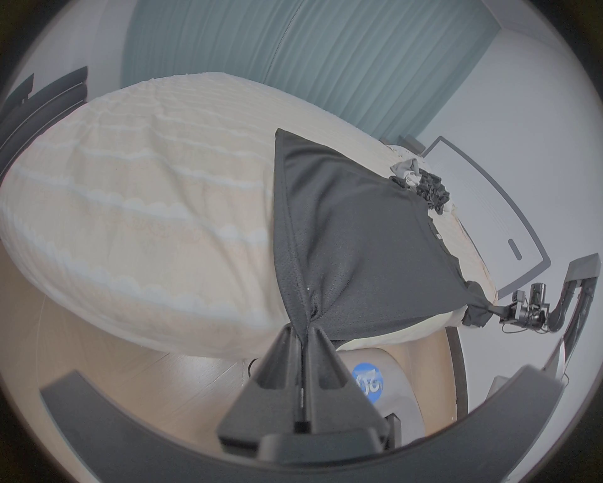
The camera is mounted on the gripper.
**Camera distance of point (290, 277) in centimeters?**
About 13.3 cm

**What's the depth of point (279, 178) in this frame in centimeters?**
About 21.6 cm

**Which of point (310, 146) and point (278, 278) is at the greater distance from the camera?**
Point (310, 146)

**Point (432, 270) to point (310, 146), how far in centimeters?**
About 37.0 cm

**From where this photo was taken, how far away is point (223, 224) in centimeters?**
About 15.2 cm

